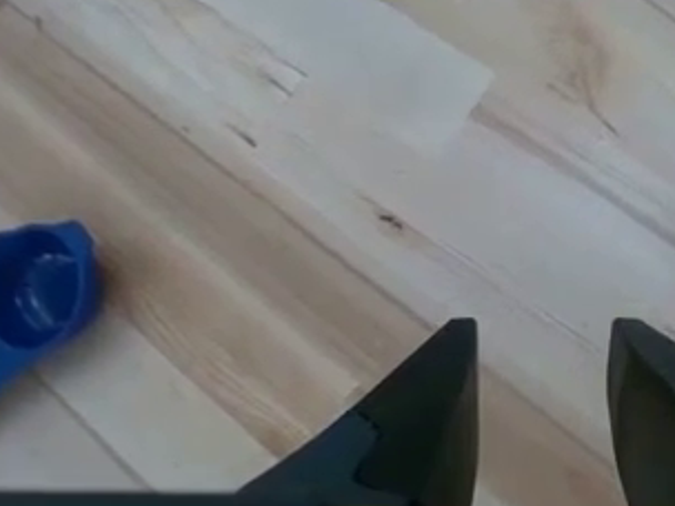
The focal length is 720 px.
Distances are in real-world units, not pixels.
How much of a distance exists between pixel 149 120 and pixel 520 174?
17.1cm

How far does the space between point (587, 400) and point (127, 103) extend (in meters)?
0.240

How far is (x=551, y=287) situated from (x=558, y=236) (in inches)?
0.76

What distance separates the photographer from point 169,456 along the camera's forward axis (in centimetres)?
31.5

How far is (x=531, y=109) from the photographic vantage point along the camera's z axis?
272 millimetres

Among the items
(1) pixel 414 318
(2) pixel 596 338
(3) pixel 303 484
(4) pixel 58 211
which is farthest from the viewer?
(4) pixel 58 211

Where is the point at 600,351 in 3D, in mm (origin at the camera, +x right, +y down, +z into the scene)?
(95, 36, 250)

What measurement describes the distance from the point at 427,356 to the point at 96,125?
29.9cm

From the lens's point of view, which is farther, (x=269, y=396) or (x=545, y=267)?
(x=269, y=396)

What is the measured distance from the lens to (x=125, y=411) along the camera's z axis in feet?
1.070

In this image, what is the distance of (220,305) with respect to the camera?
1.035ft

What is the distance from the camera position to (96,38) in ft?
1.186

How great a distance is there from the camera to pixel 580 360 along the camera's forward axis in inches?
9.93

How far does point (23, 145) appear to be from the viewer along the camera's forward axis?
14.54 inches

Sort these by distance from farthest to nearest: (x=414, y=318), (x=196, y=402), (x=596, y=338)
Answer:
(x=196, y=402)
(x=414, y=318)
(x=596, y=338)

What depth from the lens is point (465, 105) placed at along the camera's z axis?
28.3cm

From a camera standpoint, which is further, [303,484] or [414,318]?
[414,318]

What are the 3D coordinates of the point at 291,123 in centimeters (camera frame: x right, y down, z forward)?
(-1.8, -5.5, 31.4)

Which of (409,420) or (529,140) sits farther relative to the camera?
(529,140)

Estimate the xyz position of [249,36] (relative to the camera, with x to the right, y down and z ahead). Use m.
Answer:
(-0.037, -0.095, 0.328)

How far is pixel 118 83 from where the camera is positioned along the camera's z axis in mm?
353

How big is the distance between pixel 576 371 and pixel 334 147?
0.133 m

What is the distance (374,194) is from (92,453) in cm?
16.2
